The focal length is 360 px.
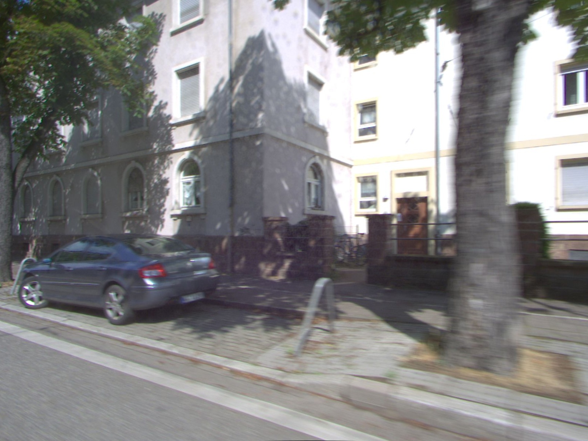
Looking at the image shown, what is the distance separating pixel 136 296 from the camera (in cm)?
583

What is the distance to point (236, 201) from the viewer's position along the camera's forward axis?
11074 mm

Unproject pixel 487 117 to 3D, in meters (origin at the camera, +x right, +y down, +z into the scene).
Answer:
(1.77, -0.90, 3.24)

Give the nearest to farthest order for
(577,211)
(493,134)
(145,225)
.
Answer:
(493,134), (577,211), (145,225)

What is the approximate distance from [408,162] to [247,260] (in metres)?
7.59

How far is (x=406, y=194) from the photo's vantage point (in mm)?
14078

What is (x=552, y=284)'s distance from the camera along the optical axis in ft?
21.4

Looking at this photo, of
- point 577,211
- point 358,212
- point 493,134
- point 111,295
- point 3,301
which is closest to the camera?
point 493,134

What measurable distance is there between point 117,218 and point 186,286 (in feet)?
32.6

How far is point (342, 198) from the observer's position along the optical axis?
14648mm

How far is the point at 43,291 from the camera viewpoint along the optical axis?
7.27 metres

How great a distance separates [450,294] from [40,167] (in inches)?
774

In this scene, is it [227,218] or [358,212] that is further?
[358,212]

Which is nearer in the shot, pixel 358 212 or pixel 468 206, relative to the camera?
pixel 468 206

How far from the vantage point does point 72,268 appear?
22.0ft

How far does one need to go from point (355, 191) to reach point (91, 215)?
1116 centimetres

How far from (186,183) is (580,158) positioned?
12.9m

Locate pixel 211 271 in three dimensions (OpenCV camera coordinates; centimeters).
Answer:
(-154, 92, 682)

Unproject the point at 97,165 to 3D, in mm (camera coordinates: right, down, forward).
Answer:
(-8167, -2209, 15427)

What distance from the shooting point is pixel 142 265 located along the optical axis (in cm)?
587

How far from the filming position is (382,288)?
8193 millimetres

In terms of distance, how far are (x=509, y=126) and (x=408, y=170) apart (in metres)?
11.1

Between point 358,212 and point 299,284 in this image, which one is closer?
point 299,284
